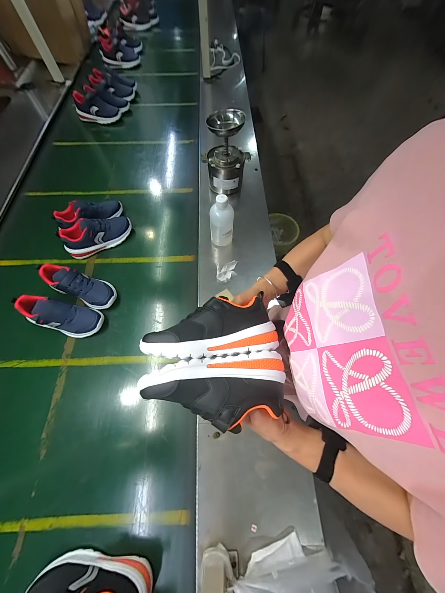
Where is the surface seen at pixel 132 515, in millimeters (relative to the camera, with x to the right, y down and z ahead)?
(-206, 503, 479)

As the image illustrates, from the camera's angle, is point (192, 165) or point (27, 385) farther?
point (192, 165)

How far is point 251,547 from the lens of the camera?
434mm

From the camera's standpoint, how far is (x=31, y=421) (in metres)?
0.562

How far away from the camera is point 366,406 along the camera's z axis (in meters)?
0.227

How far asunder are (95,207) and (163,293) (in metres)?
0.412

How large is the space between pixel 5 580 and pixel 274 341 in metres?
0.755

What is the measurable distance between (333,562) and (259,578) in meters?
0.154

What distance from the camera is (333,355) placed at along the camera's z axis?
26.9 cm

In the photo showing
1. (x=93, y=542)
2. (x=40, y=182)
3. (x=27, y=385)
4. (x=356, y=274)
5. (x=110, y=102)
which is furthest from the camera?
(x=110, y=102)

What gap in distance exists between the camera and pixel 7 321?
2.333ft

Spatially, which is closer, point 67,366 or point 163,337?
point 163,337

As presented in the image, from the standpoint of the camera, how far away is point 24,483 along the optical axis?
1.658ft

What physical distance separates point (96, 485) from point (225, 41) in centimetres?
292.8

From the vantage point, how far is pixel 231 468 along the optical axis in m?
0.486

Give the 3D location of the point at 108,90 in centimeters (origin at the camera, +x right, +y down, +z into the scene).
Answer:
(-61.7, -111.8, 112.7)

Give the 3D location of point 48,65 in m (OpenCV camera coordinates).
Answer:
(-0.950, -1.260, 1.137)

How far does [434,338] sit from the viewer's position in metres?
0.178

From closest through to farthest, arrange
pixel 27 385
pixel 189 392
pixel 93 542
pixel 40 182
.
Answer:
pixel 189 392, pixel 93 542, pixel 27 385, pixel 40 182

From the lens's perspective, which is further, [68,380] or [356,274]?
[68,380]

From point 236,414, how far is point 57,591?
1.709ft

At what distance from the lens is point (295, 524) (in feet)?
1.479

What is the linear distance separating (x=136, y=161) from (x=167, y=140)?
0.213m
